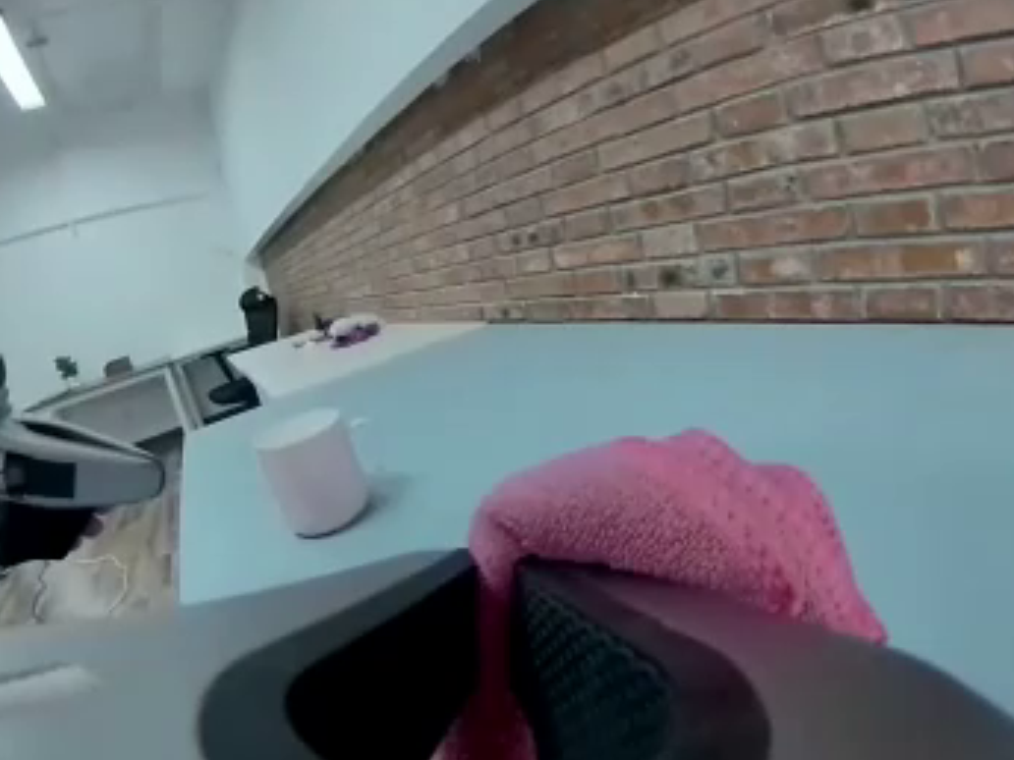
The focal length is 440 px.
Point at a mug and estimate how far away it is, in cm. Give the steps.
Pixel: (319, 469)
Opposite edges: (274, 491), (356, 456)
Size in the image = √((356 - 274)² + (491 - 456)²) = 89 px
Physical size ≈ 7.6 cm
Distance = focal length × physical size / size in the image = 440 × 7.6 / 89 = 37.6 cm
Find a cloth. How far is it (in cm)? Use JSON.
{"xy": [670, 540], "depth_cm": 9.0}
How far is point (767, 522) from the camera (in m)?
0.090
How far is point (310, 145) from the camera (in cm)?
158.5
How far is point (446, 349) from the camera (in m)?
1.028
